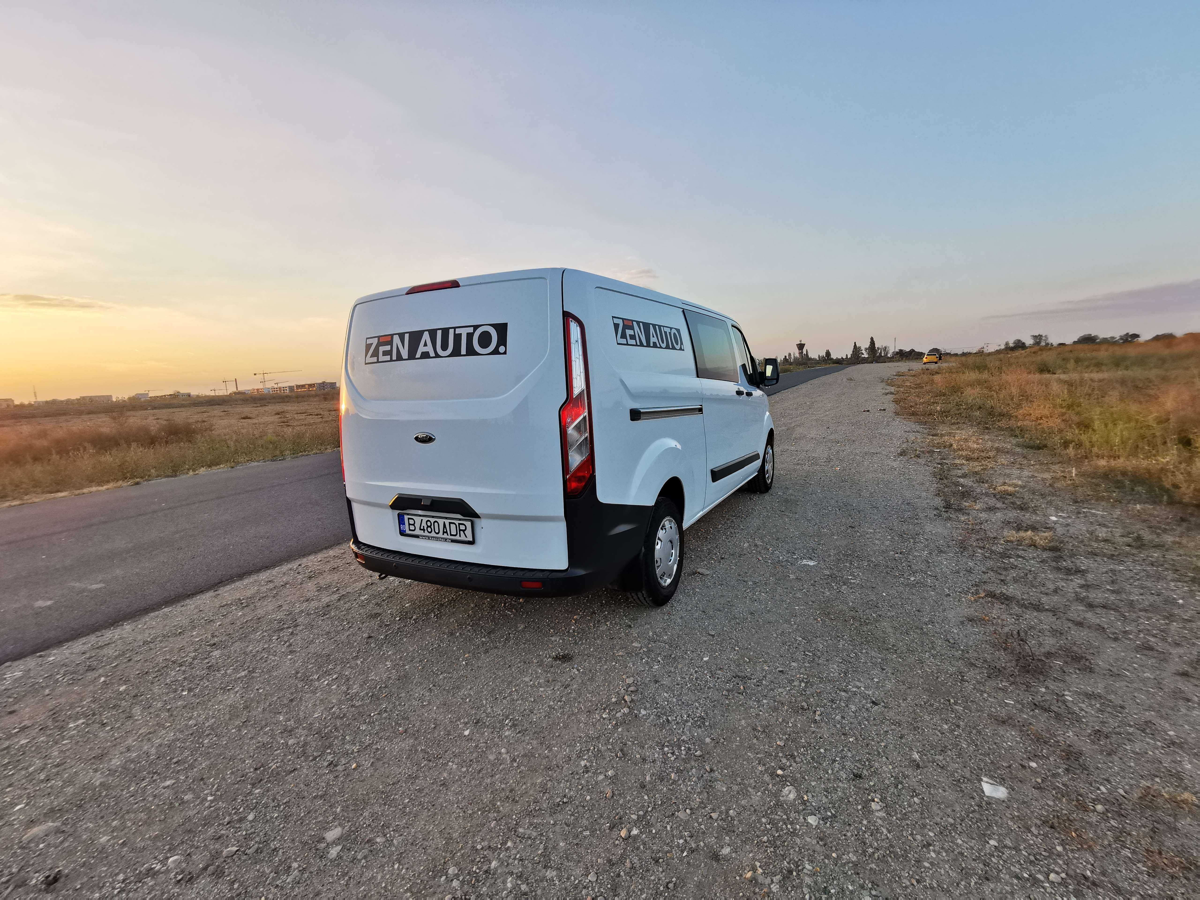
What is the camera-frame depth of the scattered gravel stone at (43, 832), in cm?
195.4
